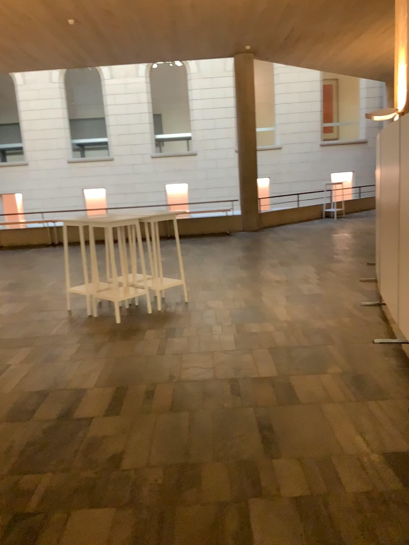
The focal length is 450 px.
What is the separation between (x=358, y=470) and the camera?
2.35 meters

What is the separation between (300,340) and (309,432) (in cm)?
154

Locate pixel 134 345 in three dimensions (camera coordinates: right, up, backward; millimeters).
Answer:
(-665, -752, -4359)

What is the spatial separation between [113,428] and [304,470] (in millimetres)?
1224

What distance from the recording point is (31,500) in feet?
7.48

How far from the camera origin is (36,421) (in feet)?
9.98

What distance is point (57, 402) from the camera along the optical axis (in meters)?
3.29

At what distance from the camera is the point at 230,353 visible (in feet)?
13.2

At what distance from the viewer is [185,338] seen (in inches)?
175

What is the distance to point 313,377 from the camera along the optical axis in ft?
11.3

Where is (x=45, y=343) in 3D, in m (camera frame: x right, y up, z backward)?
(-1.59, -0.76, -4.55)

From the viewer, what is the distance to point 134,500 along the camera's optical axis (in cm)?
223

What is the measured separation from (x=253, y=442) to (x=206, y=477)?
1.29 ft

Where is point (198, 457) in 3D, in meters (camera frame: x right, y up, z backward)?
(-0.03, -1.07, -2.54)

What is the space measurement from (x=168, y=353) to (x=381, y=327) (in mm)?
2038

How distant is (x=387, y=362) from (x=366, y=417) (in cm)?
90

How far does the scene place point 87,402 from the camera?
128 inches
